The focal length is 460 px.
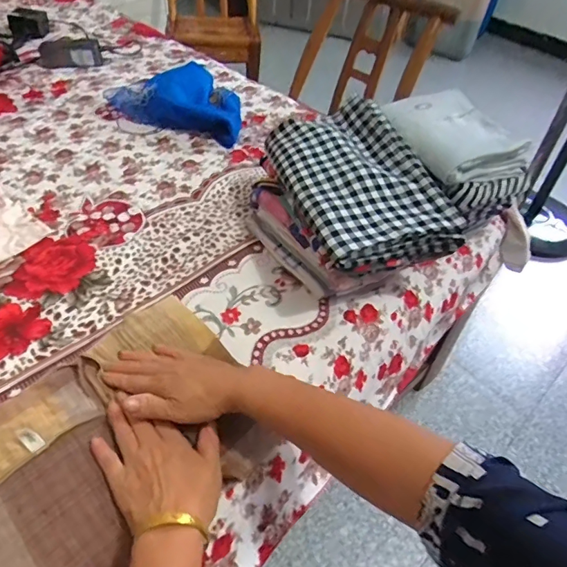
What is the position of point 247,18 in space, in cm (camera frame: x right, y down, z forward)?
(-13.0, -96.9, 167.3)

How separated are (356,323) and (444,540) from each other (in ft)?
0.883

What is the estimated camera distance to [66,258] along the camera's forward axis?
0.612m

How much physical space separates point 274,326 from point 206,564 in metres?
0.250

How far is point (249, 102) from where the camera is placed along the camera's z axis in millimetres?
948

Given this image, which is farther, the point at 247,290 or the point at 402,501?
the point at 247,290

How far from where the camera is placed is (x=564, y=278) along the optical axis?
136.1 cm

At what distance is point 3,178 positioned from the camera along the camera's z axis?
72.0cm

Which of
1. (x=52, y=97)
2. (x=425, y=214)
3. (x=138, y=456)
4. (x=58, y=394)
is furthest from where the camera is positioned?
(x=52, y=97)

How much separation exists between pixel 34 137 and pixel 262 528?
738 mm

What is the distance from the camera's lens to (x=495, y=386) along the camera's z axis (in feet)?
3.533

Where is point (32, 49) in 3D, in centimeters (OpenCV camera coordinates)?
(-56.3, -52.6, 103.0)

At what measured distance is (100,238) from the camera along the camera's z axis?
0.644 m

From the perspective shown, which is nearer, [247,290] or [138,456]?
[138,456]

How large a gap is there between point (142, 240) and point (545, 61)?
2.265 meters

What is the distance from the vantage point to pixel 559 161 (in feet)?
4.497

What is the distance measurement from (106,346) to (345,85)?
3.252 feet

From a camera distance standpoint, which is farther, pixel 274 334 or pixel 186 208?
pixel 186 208

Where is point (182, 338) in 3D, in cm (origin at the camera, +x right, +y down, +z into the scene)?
(-11.3, 6.2, 51.4)

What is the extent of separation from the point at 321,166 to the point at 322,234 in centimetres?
11.7

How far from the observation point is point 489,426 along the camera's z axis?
982 mm

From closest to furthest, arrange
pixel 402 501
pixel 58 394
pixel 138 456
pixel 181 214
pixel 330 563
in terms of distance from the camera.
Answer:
pixel 402 501 → pixel 138 456 → pixel 58 394 → pixel 181 214 → pixel 330 563

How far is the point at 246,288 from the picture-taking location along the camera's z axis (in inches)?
22.97
